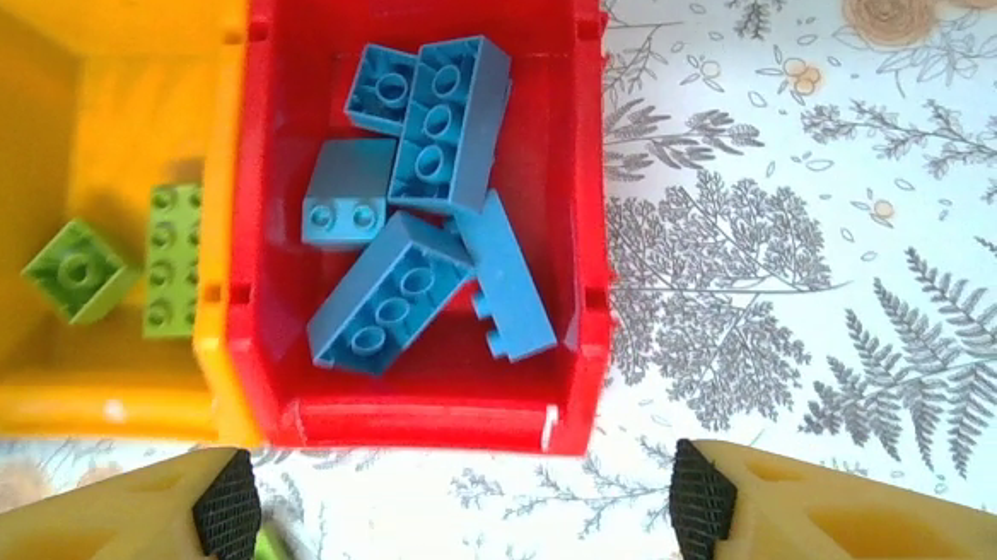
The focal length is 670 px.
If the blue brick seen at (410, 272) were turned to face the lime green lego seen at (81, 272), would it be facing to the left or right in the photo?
left
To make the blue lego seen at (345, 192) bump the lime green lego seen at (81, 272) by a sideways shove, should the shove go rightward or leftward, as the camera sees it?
leftward
